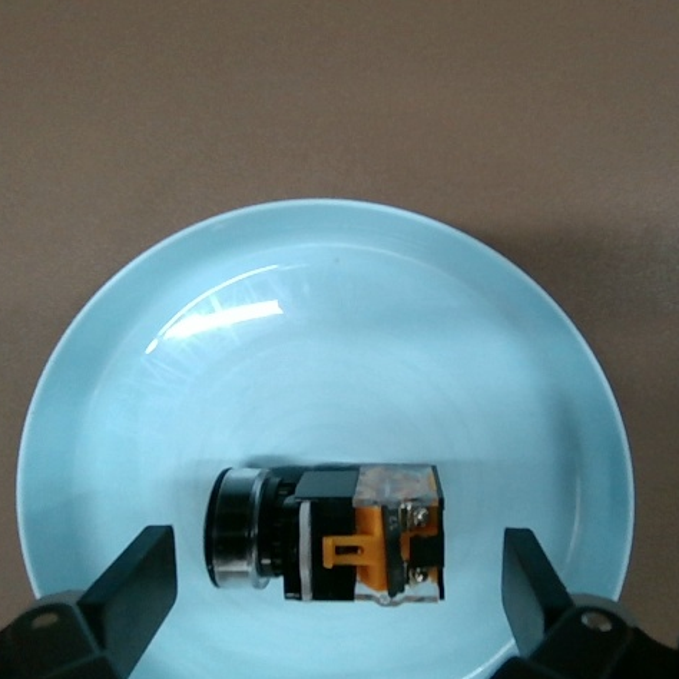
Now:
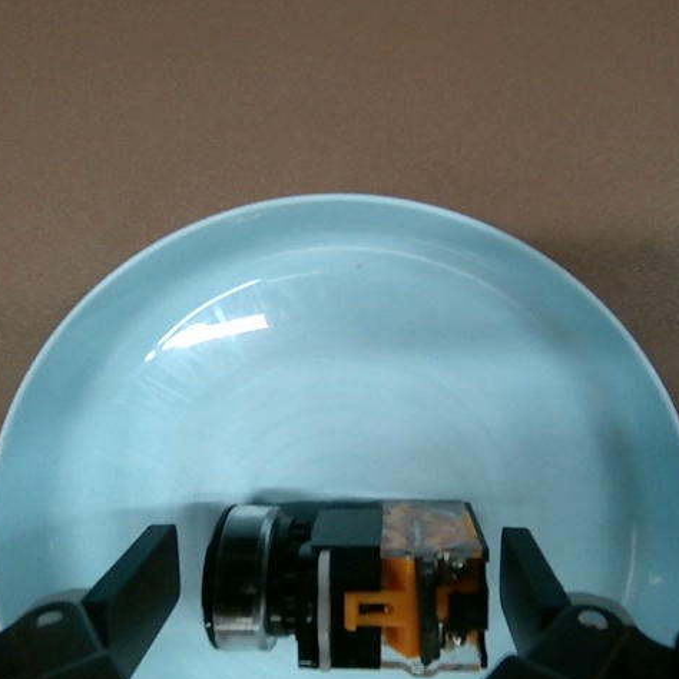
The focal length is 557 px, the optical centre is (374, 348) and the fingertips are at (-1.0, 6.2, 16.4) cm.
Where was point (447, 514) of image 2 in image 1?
[415, 474]
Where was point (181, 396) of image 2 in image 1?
[183, 375]
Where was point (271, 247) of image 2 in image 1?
[260, 244]
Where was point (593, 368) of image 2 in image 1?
[541, 349]
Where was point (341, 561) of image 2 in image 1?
[319, 510]
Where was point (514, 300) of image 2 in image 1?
[474, 289]
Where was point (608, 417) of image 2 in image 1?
[554, 391]
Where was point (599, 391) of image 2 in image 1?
[547, 370]
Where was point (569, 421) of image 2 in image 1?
[521, 394]
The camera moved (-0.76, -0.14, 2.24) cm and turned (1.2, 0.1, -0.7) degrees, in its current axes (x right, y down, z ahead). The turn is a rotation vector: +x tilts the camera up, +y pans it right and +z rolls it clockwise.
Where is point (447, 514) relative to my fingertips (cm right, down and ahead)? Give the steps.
Same point in image 1: (415, 474)
Lens distortion: small
Corrected for the turn = (415, 474) rotated by (-1.2, -0.1, 0.7) degrees = (413, 487)
Shift in x = 413 − 447 = -34 px
Pixels from centre = 413 − 374 = 39 px
Depth = (focal length × move right − pixels from centre × move ahead) ÷ shift = (557 × (-0.76) − 39 × 2.24) ÷ (-34) = (-423.32 − 87.36) ÷ (-34) = -510.68 ÷ (-34) = 15.0 cm
Right of the camera = (x − centre x) × depth ÷ focal length = (447 − 374) × 15.0 ÷ 557 = 2.0 cm
Down from the camera = (y − centre y) × depth ÷ focal length = (514 − 348) × 15.0 ÷ 557 = 4.5 cm
From the fingertips = (right, down, depth) − fingertips = (2.0, 4.5, 15.0) − (-1.0, 6.2, 16.4) = (3.0, -1.7, -1.4) cm
Would the fingertips close on that exact spot? maybe
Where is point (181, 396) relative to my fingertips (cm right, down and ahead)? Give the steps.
Same point in image 1: (183, 375)
Lens distortion: small, but there's too little parallax to triangulate reliably
Estimated depth ≈ 15.6 cm
Right of the camera = (x − centre x) × depth ÷ focal length = (181 − 374) × 15.6 ÷ 557 = -5.4 cm
Down from the camera = (y − centre y) × depth ÷ focal length = (396 − 348) × 15.6 ÷ 557 = 1.3 cm
From the fingertips = (right, down, depth) − fingertips = (-5.4, 1.3, 15.6) − (-1.0, 6.2, 16.4) = (-4.4, -4.9, -0.8) cm
Would the fingertips close on that exact spot? no
